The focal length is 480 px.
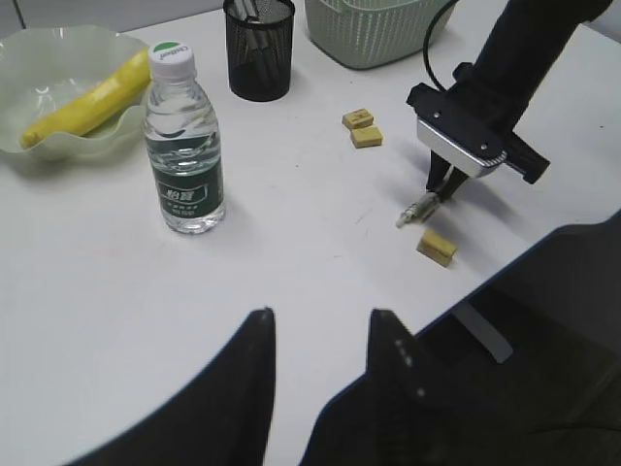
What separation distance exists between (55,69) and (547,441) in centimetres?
110.3

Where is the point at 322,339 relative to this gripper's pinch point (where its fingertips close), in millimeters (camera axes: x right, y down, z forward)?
(7, 68, 261)

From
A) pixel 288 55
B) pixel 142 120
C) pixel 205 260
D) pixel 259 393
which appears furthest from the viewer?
pixel 288 55

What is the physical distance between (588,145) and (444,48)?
245 mm

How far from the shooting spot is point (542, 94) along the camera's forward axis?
2.106ft

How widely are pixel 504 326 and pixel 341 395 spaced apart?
0.94 metres

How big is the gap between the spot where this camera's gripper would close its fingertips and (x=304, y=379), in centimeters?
25.6

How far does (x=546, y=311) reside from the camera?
1.15m

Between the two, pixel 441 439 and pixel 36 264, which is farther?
pixel 36 264

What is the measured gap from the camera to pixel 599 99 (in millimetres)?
645

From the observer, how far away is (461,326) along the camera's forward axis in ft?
3.81

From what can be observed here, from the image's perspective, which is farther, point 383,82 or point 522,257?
point 383,82

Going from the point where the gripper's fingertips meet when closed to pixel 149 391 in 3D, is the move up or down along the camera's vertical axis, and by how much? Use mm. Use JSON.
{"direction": "down", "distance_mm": 95}

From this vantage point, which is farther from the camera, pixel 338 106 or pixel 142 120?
pixel 338 106

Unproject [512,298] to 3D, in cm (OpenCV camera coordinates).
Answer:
(50.8, 21.1, 120.9)

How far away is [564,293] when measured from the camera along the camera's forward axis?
1.08 m

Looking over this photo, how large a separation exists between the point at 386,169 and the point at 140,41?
31.3 cm

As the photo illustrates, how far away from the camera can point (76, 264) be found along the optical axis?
16.06 inches

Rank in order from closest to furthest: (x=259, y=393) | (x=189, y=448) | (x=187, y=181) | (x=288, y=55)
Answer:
1. (x=189, y=448)
2. (x=259, y=393)
3. (x=187, y=181)
4. (x=288, y=55)

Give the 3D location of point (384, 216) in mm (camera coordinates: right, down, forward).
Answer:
(74, 1, 474)

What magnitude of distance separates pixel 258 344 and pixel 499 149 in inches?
11.89

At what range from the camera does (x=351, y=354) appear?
1.231 ft

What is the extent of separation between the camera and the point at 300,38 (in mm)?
689

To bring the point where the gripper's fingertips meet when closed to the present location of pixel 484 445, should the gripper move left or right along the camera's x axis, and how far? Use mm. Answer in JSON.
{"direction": "right", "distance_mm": 21}

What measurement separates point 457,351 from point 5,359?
3.218 feet

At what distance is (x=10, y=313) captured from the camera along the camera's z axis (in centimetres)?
37.5

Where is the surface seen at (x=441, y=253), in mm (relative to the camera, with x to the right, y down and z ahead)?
(118, 36, 434)
